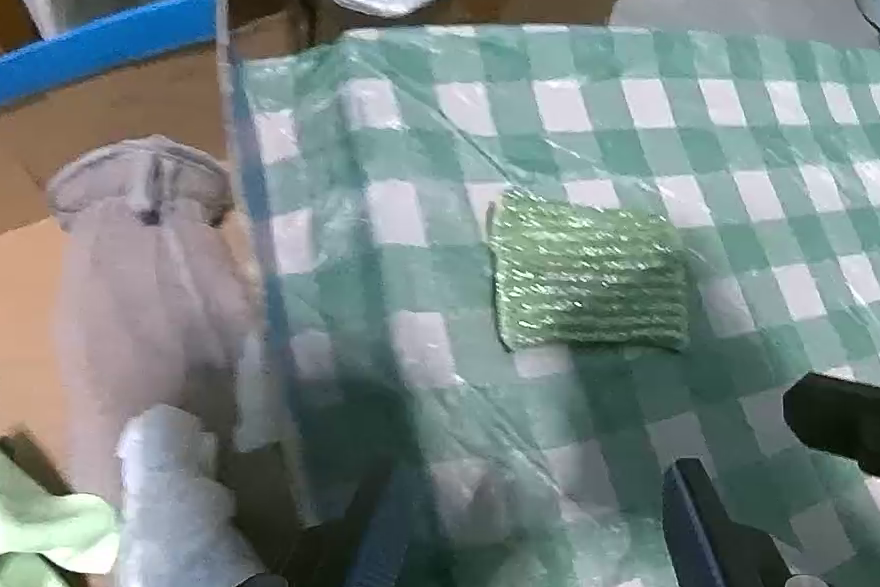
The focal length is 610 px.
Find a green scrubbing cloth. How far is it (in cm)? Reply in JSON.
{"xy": [572, 272], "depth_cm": 29.6}
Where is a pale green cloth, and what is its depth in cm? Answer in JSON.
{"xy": [38, 534], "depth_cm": 15.4}
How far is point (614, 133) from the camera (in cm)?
35.6
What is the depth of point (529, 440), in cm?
26.8
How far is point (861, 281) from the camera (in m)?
0.372
